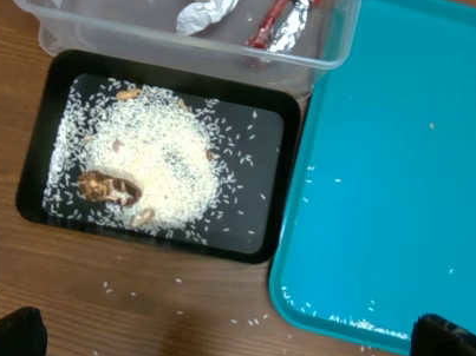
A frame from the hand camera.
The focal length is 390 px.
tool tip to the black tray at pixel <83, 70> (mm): 409
